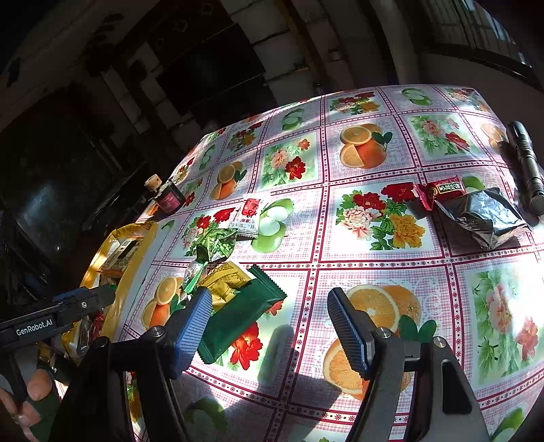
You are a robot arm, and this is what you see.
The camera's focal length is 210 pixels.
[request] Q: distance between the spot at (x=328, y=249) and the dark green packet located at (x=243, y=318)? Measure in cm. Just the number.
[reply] 9.9
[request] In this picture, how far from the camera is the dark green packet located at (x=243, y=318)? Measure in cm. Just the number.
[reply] 16.9
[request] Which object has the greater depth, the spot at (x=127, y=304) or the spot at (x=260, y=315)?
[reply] spot at (x=127, y=304)
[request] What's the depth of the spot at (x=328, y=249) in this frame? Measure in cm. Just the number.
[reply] 19.0
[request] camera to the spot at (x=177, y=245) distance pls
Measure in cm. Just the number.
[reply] 32.1
